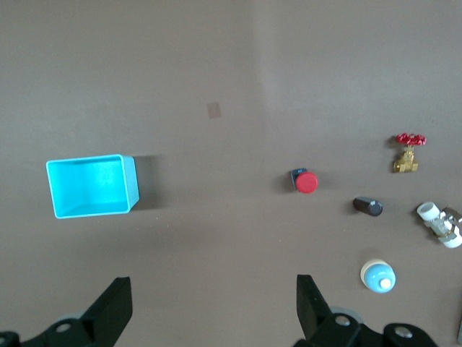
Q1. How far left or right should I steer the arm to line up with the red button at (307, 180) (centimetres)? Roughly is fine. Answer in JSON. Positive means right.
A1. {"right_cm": 14}

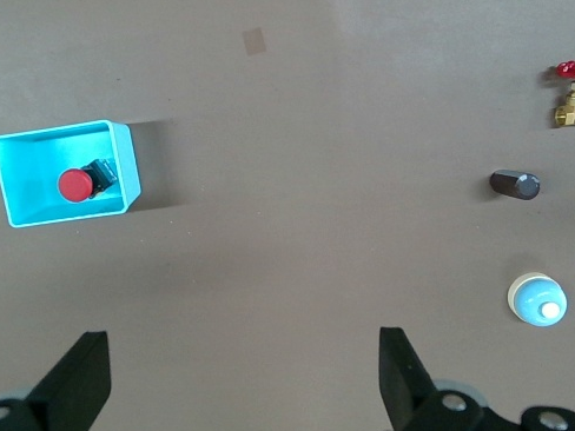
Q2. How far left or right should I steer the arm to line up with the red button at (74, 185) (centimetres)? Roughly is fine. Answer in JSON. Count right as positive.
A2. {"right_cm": -22}

